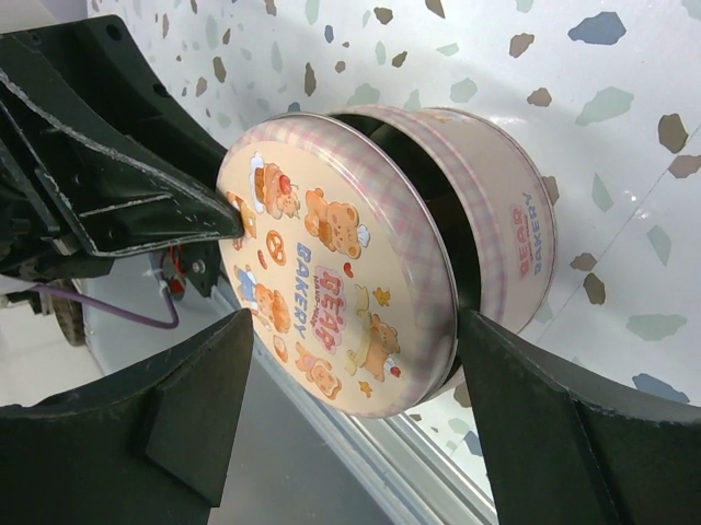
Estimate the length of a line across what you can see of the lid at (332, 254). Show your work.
Physical size ≈ 11.6 cm
Edge pixels: (266, 122), (409, 407)
Apparent size = √((409 − 266)² + (407 − 122)²) = 319 px
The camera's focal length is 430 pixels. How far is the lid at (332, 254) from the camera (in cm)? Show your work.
Depth = focal length × physical size ÷ apparent size = 430 × 11.6 ÷ 319 = 15.6 cm
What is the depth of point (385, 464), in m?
0.312
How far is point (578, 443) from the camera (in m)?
0.070
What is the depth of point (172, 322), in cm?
47.6
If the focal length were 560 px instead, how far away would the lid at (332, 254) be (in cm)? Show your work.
Depth = focal length × physical size ÷ apparent size = 560 × 11.6 ÷ 319 = 20.4 cm
